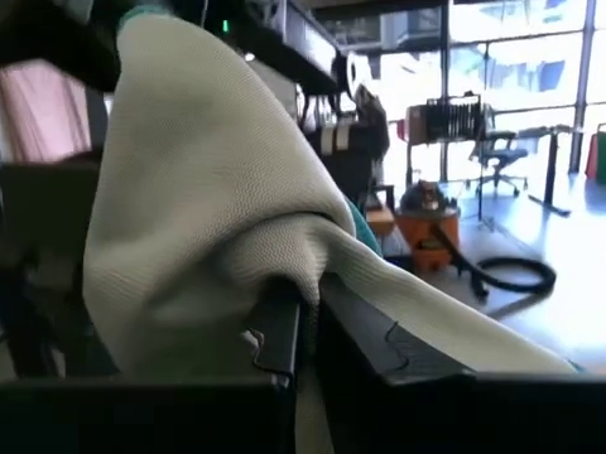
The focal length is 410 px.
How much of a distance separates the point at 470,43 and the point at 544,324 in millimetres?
3305

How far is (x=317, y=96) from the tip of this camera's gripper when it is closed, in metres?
0.320

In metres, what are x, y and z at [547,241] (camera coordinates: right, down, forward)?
(2.003, 0.119, 3.534)

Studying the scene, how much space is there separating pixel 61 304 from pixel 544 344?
96.74 inches

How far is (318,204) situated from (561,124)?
530.0cm

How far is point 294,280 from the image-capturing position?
93 mm

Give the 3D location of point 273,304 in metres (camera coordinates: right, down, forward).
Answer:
(-0.006, 0.016, 0.084)

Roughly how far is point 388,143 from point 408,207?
2.859 metres

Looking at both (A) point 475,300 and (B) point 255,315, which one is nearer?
(B) point 255,315

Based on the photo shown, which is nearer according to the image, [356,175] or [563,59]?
[356,175]

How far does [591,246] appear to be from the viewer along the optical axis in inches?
133.09

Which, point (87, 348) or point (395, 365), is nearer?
point (395, 365)

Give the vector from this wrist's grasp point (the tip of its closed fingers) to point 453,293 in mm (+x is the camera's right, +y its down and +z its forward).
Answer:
(970, 411, 2641)

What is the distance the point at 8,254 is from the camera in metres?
0.190

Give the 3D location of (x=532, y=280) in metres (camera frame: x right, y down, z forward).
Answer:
(1.523, 0.358, 2.860)

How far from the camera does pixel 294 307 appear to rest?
3.28 inches

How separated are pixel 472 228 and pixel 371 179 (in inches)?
147.32

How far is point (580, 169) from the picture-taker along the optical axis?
462.3cm

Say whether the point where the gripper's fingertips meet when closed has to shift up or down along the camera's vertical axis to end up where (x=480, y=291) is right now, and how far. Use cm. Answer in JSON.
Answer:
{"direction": "down", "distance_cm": 40.1}

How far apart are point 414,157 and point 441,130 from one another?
432mm

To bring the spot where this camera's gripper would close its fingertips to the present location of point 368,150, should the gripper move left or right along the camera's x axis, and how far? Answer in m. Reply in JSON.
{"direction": "right", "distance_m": 0.064}

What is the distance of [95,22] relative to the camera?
5.74 inches

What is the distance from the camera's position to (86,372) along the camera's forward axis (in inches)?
7.66

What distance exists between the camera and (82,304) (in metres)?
0.187

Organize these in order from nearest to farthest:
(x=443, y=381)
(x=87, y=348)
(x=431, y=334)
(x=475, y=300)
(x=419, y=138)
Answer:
(x=443, y=381)
(x=431, y=334)
(x=87, y=348)
(x=475, y=300)
(x=419, y=138)

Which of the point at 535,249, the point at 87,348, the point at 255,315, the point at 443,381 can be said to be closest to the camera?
the point at 443,381

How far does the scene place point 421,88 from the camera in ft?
15.046
